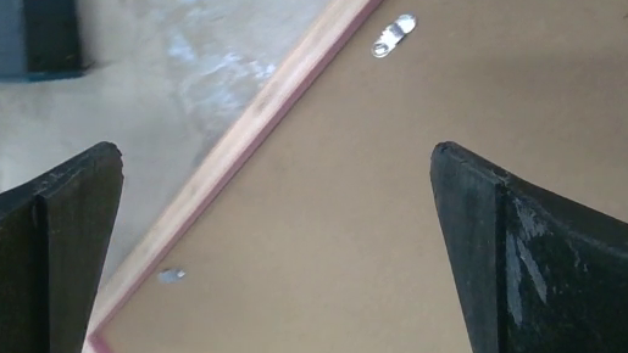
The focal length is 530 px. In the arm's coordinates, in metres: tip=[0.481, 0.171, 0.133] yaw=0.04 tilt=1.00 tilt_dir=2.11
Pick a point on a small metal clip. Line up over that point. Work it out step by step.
Small metal clip: pixel (403, 27)
Going straight down, the gripper lands at: (426, 117)
Error right in the image ≈ -0.011 m
Error up in the image ≈ 0.041 m
Image right, in the arm's axes = (cos(yaw), sin(yaw)) = (cos(0.04), sin(0.04)) = (0.999, 0.040)
Image up, in the arm's axes = (-sin(yaw), cos(yaw)) = (-0.040, 0.999)
Move = error right × image right + error up × image up = -0.011 × (0.999, 0.040) + 0.041 × (-0.040, 0.999) = (-0.013, 0.041) m
New position = tip + move = (0.481, 0.171) + (-0.013, 0.041) = (0.468, 0.212) m
Length of the move = √((-0.013)² + 0.041²) = 0.043 m
Lined up before the move (within 0.02 m)? 0.043 ≥ 0.02, so no
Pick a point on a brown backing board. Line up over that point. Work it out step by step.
Brown backing board: pixel (589, 61)
Going straight down, the gripper lands at: (426, 117)
Error right in the image ≈ 0.063 m
Error up in the image ≈ 0.025 m
Image right, in the arm's axes = (cos(yaw), sin(yaw)) = (cos(0.04), sin(0.04)) = (0.999, 0.040)
Image up, in the arm's axes = (-sin(yaw), cos(yaw)) = (-0.040, 0.999)
Move = error right × image right + error up × image up = 0.063 × (0.999, 0.040) + 0.025 × (-0.040, 0.999) = (0.062, 0.027) m
New position = tip + move = (0.481, 0.171) + (0.062, 0.027) = (0.543, 0.198) m
Length of the move = √(0.062² + 0.027²) = 0.068 m
Lined up before the move (within 0.02 m)? 0.068 ≥ 0.02, so no
